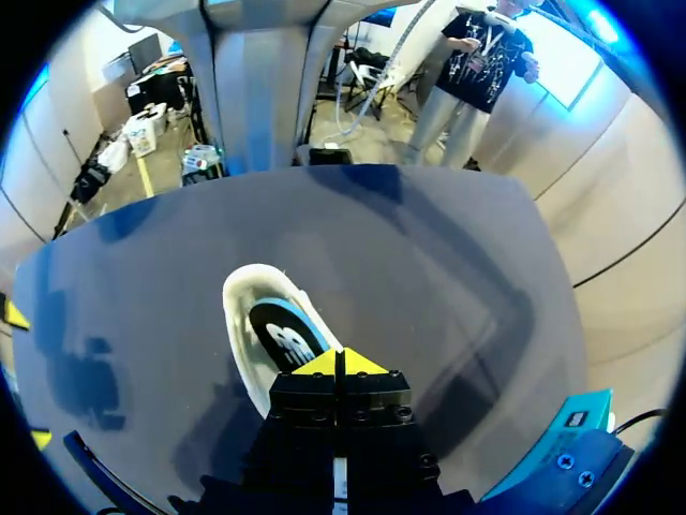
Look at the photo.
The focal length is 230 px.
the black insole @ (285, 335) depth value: 16 centimetres.
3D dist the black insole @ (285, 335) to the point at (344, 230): 18 centimetres.
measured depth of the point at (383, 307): 27 centimetres.
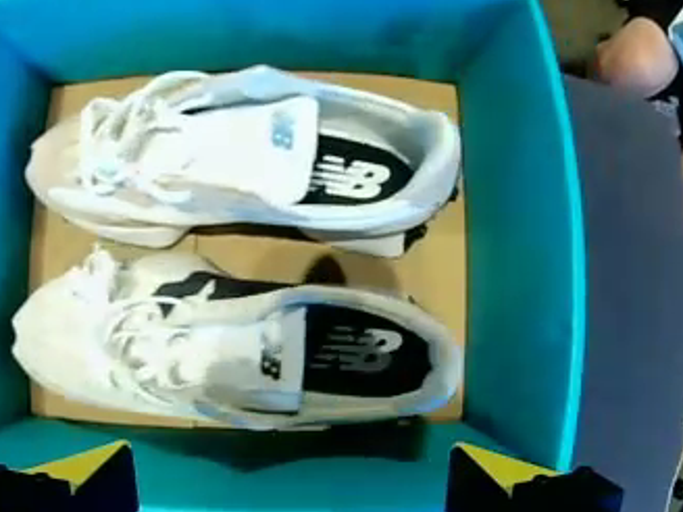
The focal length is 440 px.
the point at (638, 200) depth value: 39 centimetres.
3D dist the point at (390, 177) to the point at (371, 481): 19 centimetres.
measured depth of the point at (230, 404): 21 centimetres.
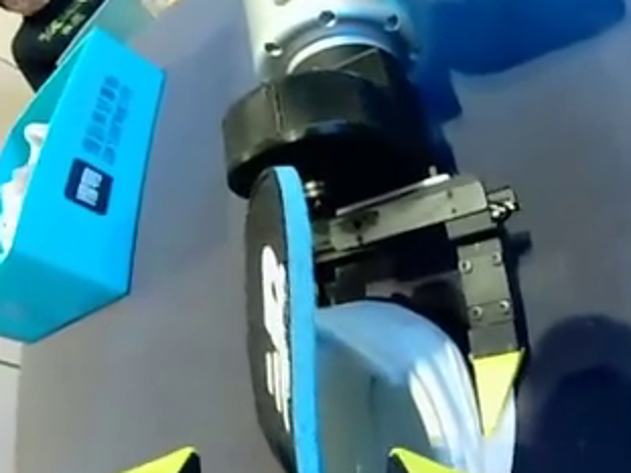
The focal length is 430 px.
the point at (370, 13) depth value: 19 centimetres.
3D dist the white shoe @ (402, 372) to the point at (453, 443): 3 centimetres.
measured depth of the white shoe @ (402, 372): 14 centimetres.
